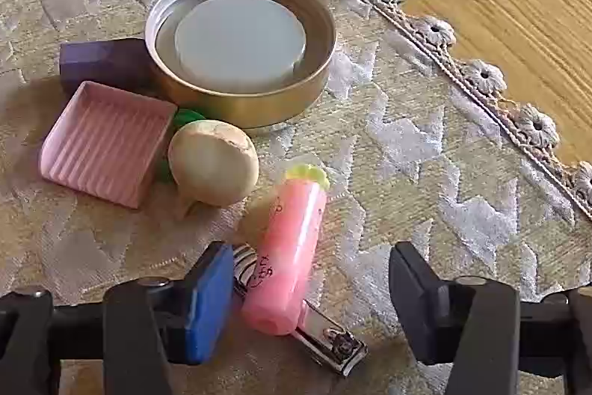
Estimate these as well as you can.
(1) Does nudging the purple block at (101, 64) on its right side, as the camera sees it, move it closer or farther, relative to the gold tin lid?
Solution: farther
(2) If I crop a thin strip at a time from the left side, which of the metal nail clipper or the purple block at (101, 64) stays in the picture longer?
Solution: the metal nail clipper
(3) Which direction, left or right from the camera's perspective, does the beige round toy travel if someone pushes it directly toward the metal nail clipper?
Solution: right
